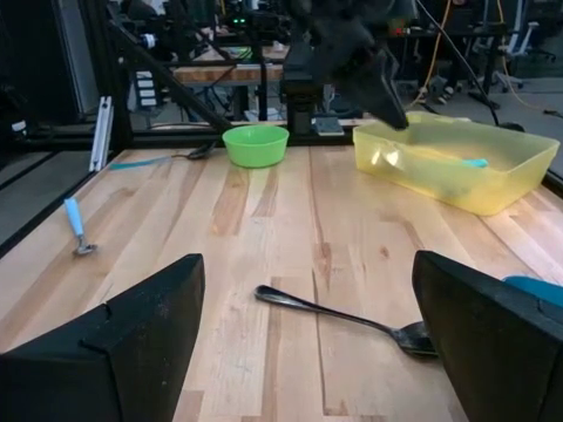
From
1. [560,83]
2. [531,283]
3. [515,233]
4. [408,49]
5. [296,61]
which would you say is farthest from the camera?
[560,83]

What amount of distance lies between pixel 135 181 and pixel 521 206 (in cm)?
58.3

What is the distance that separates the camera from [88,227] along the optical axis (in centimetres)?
50.1

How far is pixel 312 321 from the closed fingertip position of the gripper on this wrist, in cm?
25.2

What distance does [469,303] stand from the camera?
8.8 cm

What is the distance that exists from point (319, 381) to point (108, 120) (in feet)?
2.05

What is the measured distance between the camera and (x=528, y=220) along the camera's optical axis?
1.603 ft

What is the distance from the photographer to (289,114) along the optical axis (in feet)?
2.43

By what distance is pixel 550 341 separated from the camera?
0.213 feet

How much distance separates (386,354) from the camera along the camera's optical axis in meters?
0.31

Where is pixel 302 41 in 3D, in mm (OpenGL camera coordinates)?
(36, 297, -665)

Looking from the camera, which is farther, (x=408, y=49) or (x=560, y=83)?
(x=560, y=83)

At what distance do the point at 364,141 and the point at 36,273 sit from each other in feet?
1.56

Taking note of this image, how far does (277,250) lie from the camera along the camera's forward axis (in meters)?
0.45

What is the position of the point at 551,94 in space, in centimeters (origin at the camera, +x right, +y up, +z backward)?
(296.2, 127.9, -414.1)

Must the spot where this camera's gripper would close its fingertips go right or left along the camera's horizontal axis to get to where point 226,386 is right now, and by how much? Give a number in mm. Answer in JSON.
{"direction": "left", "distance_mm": 52}

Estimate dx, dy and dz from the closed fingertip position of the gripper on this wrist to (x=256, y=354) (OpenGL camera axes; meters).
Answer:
(-0.031, -0.101, -0.206)

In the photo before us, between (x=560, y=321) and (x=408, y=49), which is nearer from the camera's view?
(x=560, y=321)

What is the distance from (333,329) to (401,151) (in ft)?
1.04

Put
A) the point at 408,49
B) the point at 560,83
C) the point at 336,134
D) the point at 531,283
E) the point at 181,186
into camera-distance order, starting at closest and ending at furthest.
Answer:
1. the point at 531,283
2. the point at 181,186
3. the point at 336,134
4. the point at 408,49
5. the point at 560,83

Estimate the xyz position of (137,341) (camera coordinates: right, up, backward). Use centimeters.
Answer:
(-2.5, -2.3, -6.7)

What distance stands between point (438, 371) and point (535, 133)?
364.2 centimetres

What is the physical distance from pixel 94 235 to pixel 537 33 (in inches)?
213.91

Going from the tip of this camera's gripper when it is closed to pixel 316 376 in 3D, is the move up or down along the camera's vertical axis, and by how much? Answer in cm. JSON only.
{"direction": "down", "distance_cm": 11.1}

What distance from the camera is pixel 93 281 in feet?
1.32

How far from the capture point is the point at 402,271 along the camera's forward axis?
406mm

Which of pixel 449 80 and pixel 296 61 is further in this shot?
pixel 449 80
